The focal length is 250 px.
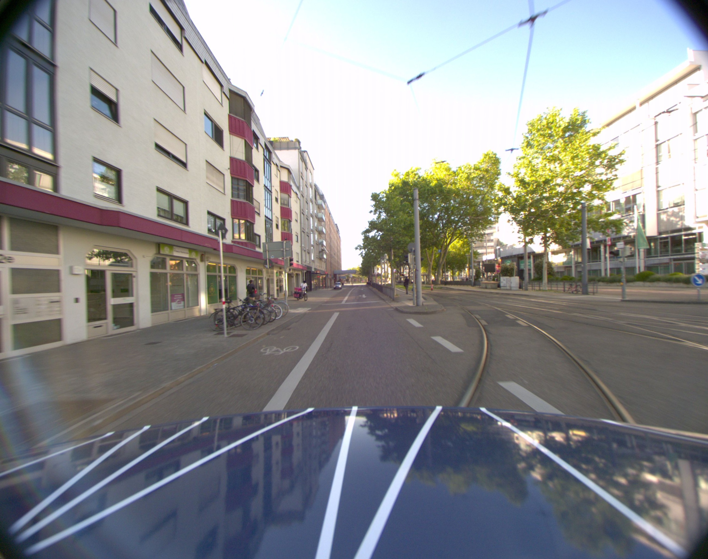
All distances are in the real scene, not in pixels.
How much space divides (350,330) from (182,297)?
849 centimetres

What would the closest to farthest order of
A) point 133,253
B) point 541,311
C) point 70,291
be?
point 70,291 → point 133,253 → point 541,311

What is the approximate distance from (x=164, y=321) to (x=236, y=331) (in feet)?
13.2

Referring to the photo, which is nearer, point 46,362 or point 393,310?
point 46,362

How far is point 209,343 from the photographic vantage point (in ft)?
24.0

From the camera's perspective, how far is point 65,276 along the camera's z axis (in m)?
6.96

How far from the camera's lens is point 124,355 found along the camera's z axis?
20.6 ft

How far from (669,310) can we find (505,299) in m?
9.68

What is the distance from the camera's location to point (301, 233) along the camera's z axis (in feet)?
119

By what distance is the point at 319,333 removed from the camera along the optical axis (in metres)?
8.65

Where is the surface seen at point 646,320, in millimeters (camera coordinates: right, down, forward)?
(11595, 1536, 9915)

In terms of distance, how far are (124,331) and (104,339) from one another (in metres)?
1.96

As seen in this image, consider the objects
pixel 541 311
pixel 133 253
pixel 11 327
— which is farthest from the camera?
pixel 541 311

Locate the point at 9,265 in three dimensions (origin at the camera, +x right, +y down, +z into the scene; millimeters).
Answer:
(-8112, -379, 5823)

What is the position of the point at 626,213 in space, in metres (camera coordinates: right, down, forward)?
(42.11, -10.65, 38.59)

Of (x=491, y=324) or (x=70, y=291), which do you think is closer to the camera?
(x=70, y=291)

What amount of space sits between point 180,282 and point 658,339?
18390mm

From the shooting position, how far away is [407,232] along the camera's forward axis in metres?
20.1

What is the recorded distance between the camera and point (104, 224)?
23.0 ft

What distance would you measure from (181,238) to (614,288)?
44098 millimetres

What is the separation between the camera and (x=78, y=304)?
7258 mm

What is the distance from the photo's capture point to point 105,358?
19.8ft

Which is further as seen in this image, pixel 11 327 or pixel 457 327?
pixel 457 327
